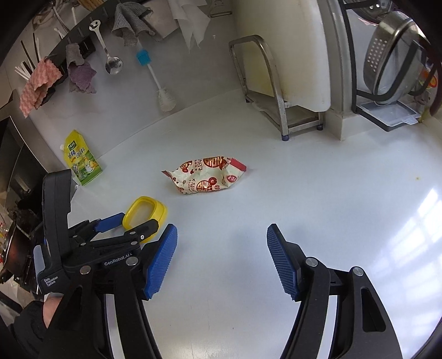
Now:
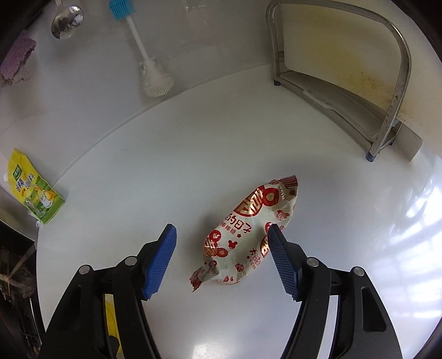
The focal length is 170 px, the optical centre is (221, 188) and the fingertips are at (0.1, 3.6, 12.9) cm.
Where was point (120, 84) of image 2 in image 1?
[145, 102]
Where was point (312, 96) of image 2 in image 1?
[256, 104]
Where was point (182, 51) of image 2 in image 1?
[181, 84]
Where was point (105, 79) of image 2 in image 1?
[137, 98]
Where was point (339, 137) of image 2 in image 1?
[267, 129]
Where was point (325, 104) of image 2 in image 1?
[260, 108]
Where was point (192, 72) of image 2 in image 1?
[188, 96]
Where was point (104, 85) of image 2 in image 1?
[136, 102]
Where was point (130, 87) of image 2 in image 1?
[151, 104]
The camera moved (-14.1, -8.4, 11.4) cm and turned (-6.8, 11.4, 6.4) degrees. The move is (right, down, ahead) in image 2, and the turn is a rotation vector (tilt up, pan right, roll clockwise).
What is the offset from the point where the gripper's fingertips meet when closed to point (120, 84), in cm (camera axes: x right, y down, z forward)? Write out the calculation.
Same point in image 1: (145, 102)
Lens distortion: too large to triangulate
Depth ≈ 18.2 cm
Right of the camera ≈ -14.9 cm
Down from the camera ≈ -15.2 cm
Offset = (right, down, depth) - fingertips = (-14.9, -15.2, 18.2) - (0.1, 3.6, 12.9) = (-15.0, -18.8, 5.3) cm
Between the fingers? no
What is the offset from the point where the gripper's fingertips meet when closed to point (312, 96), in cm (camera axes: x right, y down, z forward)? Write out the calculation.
Same point in image 1: (256, 104)
Lens distortion: too large to triangulate
Depth ≈ 19.2 cm
Right of the camera ≈ 13.0 cm
Down from the camera ≈ -13.2 cm
Offset = (right, down, depth) - fingertips = (13.0, -13.2, 19.2) - (0.1, 3.6, 12.9) = (12.9, -16.8, 6.3) cm
Between the fingers? no
